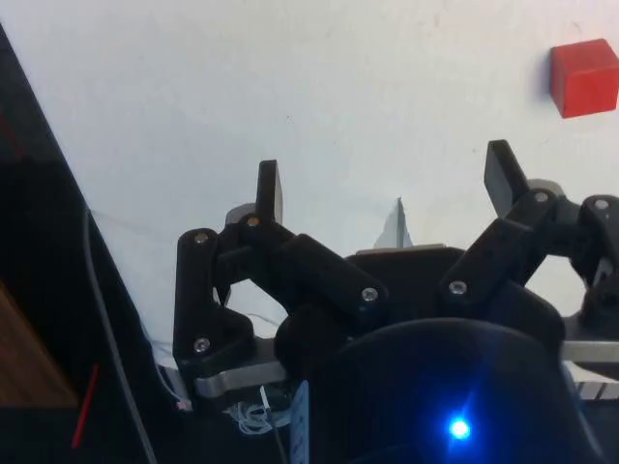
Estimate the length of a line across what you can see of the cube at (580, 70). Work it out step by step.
True span ≈ 6.7 cm
Opposite edges: (576, 42), (588, 114)
Apparent span = √((588 - 576)² + (114 - 42)²) = 73 px
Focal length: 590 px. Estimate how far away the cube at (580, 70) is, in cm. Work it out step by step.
Depth = focal length × true span / apparent span = 590 × 6.7 / 73 = 54.2 cm
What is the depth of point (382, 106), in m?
0.611
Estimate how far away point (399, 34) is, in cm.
55.3
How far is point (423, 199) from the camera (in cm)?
70.3
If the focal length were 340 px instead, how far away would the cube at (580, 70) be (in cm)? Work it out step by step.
Depth = focal length × true span / apparent span = 340 × 6.7 / 73 = 31.2 cm
